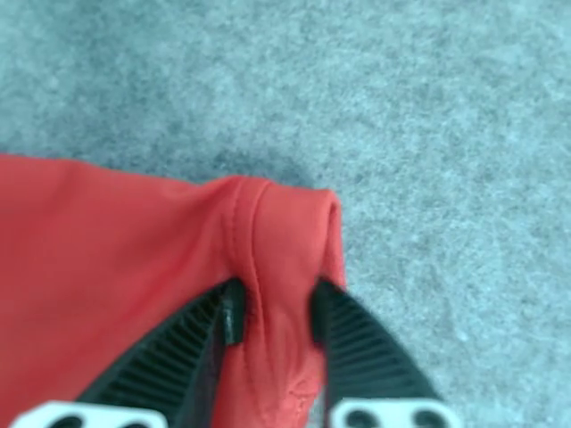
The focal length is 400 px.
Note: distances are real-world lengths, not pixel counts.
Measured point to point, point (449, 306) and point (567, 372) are 47 millimetres apart.
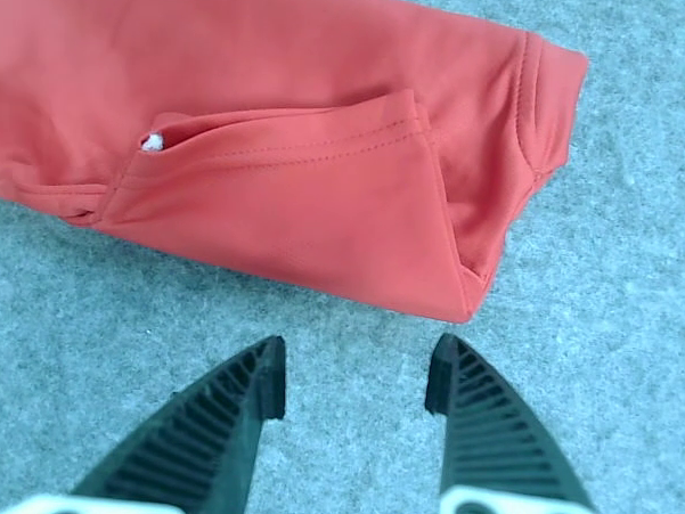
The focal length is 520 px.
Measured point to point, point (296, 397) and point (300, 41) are 137 millimetres apart.
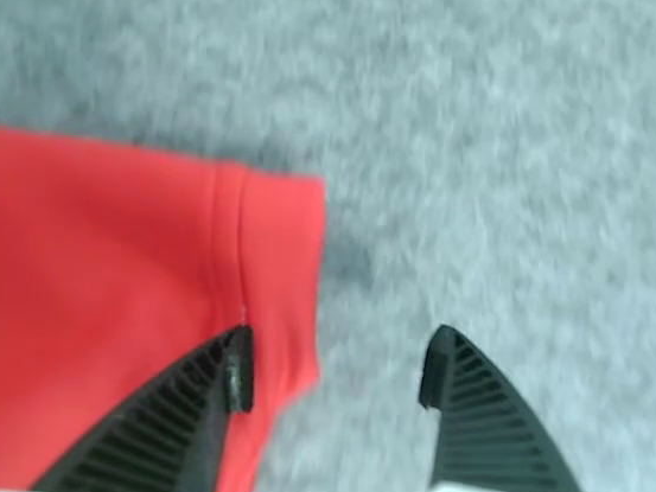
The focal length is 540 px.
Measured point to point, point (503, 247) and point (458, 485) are 91 millimetres apart.
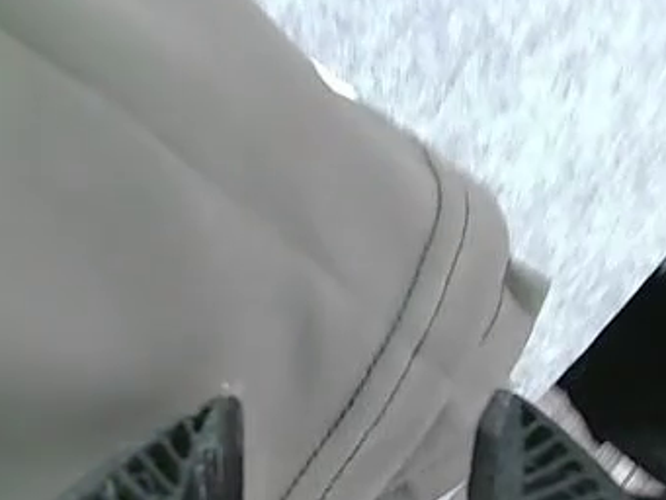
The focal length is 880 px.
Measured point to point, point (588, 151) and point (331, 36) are 104 millimetres apart.
